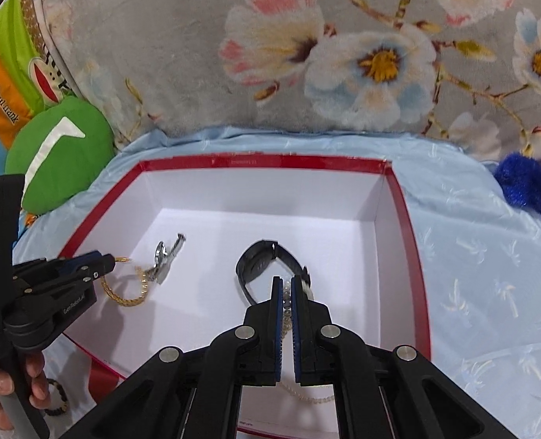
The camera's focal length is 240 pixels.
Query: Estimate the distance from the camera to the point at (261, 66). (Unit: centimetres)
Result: 34.4 centimeters.
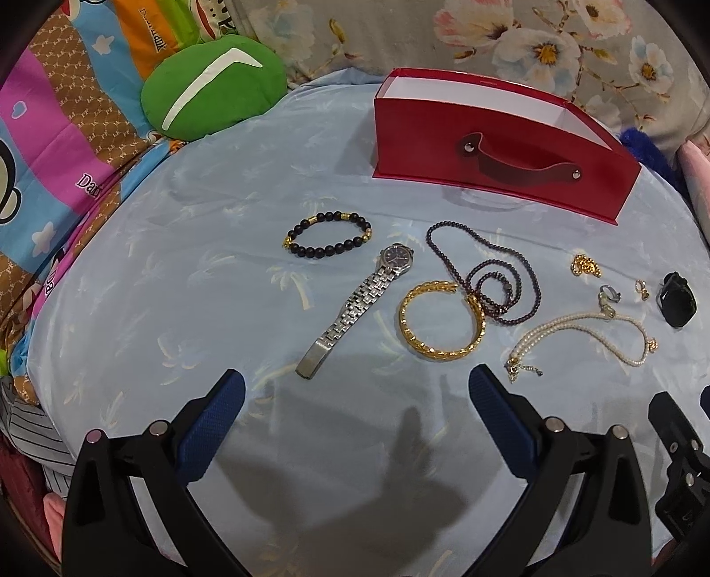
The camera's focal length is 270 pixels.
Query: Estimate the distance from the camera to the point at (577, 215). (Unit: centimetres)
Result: 23.3 centimeters.
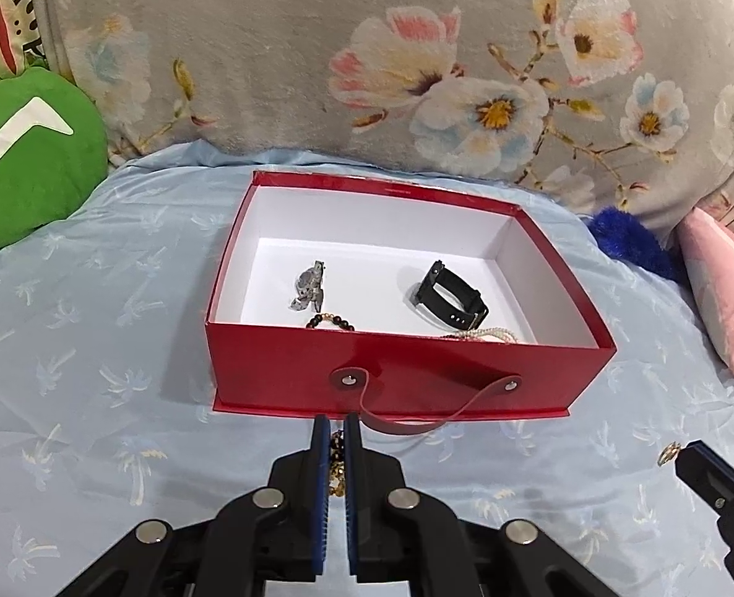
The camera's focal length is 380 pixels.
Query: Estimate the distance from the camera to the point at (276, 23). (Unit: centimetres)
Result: 41.0 centimeters.
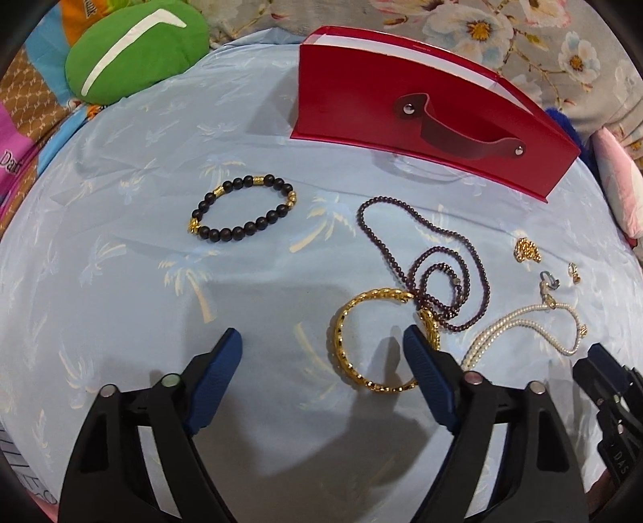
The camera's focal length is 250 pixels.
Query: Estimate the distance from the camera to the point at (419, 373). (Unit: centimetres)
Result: 9.0 centimeters.
